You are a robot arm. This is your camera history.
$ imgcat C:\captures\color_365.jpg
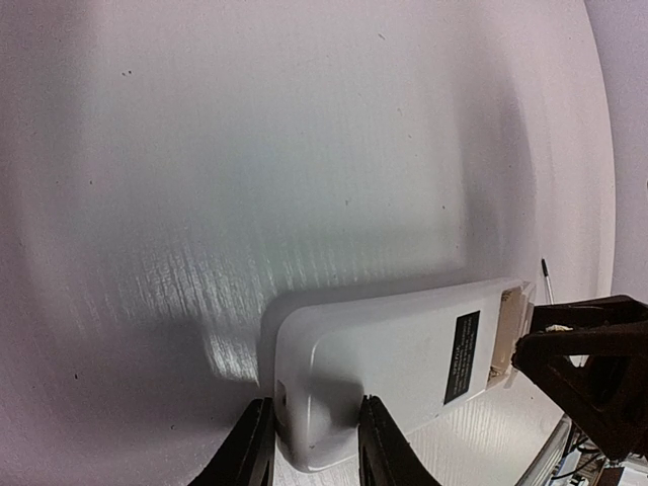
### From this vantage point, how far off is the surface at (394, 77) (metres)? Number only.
0.116

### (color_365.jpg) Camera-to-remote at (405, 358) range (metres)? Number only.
0.102

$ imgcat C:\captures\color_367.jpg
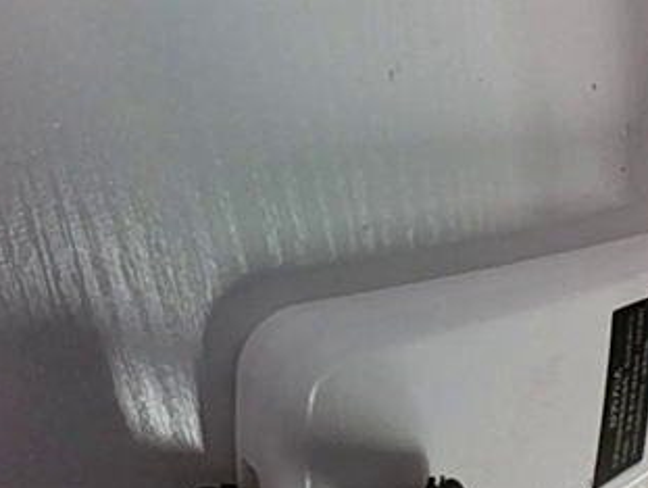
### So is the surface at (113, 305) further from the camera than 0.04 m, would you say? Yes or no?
yes

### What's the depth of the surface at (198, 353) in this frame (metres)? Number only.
0.096

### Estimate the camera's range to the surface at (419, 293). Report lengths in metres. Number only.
0.100

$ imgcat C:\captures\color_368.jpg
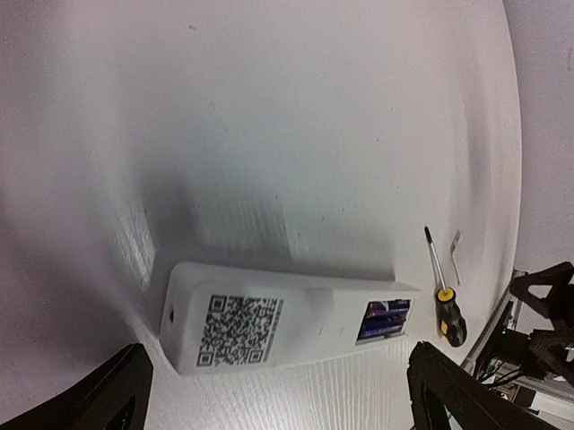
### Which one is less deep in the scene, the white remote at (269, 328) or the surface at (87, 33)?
surface at (87, 33)

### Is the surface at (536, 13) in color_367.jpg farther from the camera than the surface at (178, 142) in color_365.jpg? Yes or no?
yes

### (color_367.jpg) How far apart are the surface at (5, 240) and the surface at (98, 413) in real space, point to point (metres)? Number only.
0.026

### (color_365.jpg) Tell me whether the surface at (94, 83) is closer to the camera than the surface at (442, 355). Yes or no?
yes

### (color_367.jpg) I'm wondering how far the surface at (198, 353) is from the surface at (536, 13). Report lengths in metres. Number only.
0.083

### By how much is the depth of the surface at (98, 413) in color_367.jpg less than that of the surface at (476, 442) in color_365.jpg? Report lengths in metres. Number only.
0.093

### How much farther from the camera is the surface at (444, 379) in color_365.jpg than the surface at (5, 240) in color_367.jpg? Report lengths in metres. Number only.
0.036

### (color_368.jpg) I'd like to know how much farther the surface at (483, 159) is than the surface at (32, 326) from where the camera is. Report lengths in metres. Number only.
0.205

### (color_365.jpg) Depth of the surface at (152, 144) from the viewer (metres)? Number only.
0.075

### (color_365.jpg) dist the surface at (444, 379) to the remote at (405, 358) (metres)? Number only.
0.029

